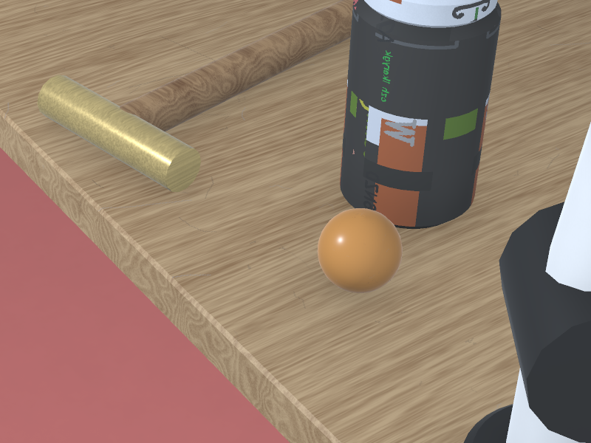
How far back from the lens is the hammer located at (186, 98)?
79 cm, roughly.
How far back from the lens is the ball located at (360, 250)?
66 cm, roughly.
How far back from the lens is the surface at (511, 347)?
66 cm, roughly.
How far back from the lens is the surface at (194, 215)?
74 cm, roughly.
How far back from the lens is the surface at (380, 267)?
66 cm, roughly.
